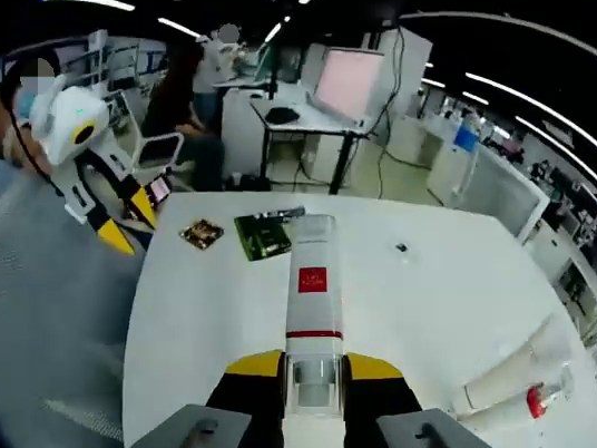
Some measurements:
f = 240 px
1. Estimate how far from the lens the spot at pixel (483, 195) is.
2.8ft
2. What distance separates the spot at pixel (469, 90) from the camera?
11.9ft
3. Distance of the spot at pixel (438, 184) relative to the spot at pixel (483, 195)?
6.3ft
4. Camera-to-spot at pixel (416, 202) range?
7.9ft
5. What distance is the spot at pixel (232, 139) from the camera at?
5.4ft
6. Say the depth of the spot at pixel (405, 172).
10.2ft
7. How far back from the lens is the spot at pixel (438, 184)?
8.3ft
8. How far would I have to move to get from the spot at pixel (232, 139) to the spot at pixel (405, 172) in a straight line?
8.2ft
